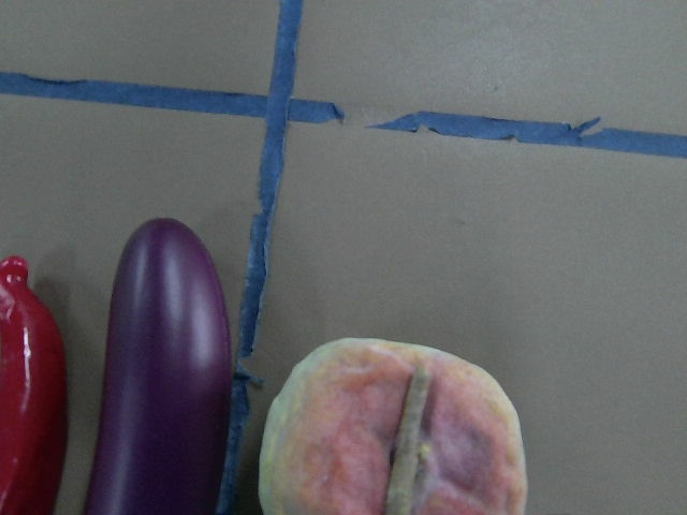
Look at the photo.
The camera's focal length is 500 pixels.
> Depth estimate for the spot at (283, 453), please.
roughly 131 millimetres
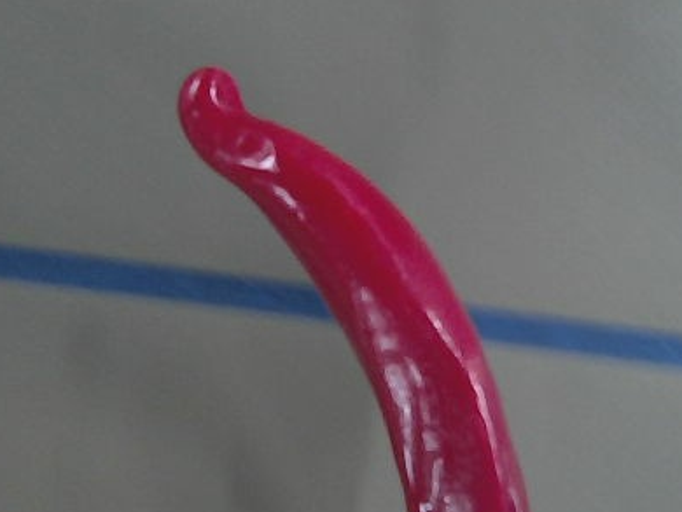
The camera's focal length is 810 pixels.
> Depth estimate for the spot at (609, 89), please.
roughly 237 millimetres
